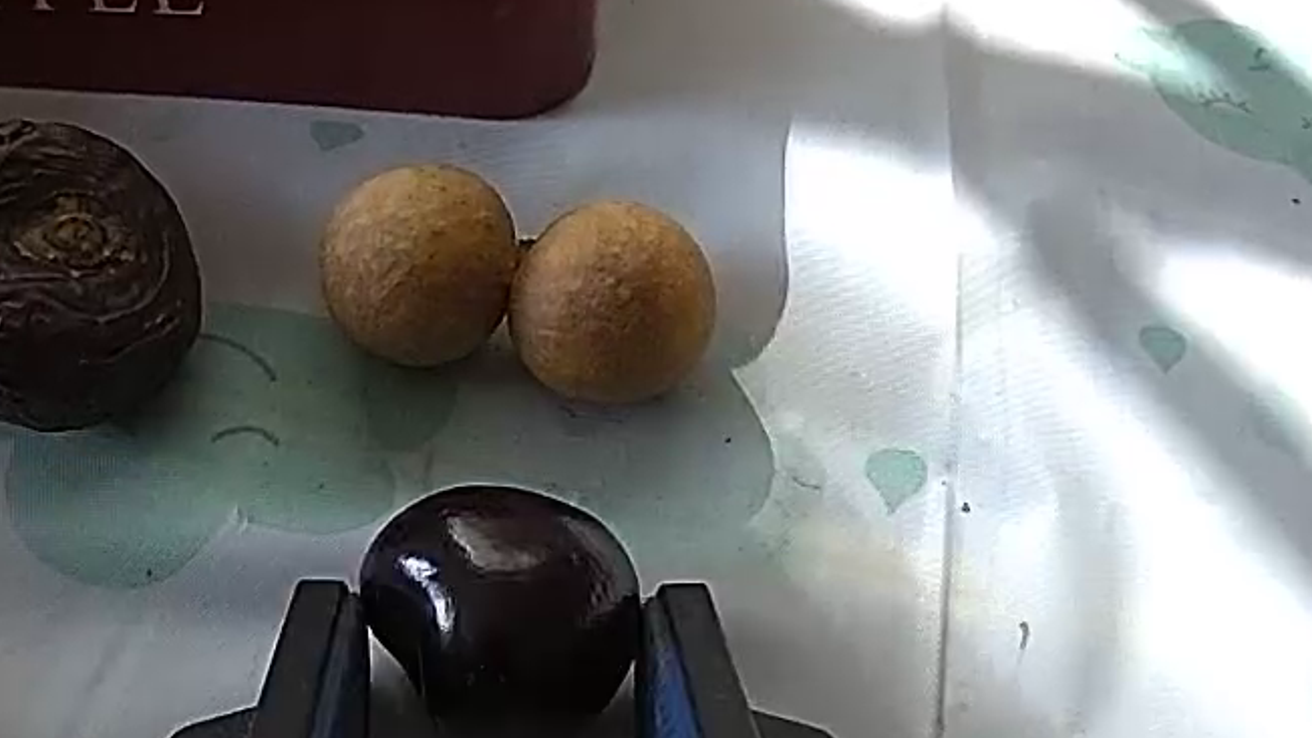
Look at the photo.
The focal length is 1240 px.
Filling the blank in 'the tan fruit located at [421, 246] is to the ___ of the dark wrinkled fruit located at [41, 274]', which word makes it false, left or right?
(1) left
(2) right
Answer: (1) left
Supposing the image were spun a quarter turn twice, would the dark wrinkled fruit located at [41, 274] lie to the left or right of the tan fruit located at [421, 246]?
(1) right
(2) left
Answer: (1) right
